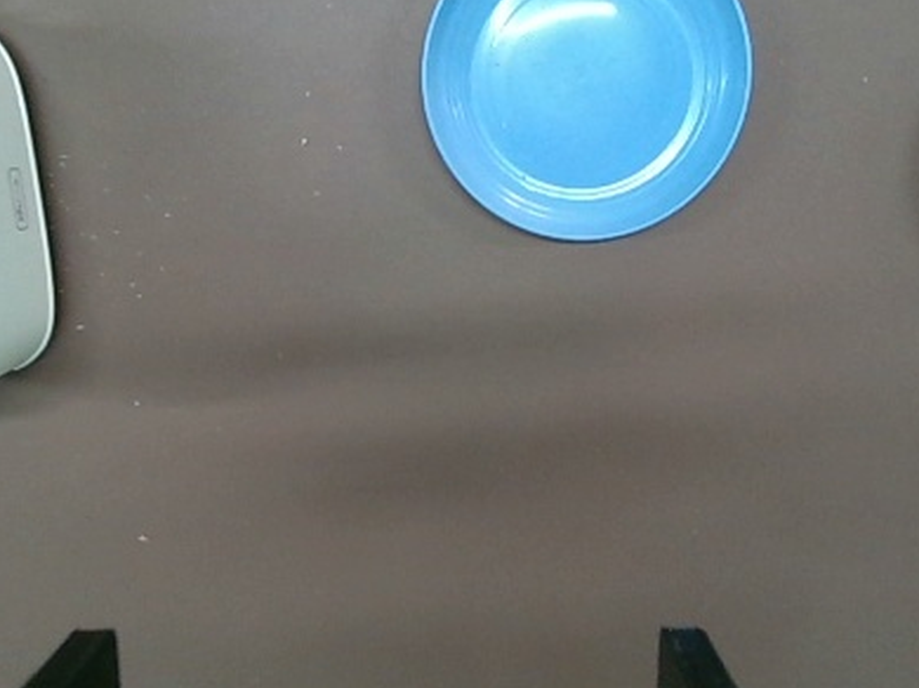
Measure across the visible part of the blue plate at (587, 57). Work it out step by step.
True size ~ 19.8 cm
Edges: (422, 71), (750, 71)
Size in pixels = 750 - 422 = 328 px
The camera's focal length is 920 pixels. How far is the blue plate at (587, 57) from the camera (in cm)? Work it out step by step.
Distance = focal length * true size / size in pixels = 920 * 19.8 / 328 = 55.5 cm
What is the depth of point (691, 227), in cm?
59.0
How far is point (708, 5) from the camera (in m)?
0.548
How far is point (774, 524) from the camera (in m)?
0.633
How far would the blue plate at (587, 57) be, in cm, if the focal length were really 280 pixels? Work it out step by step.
Distance = focal length * true size / size in pixels = 280 * 19.8 / 328 = 16.9 cm
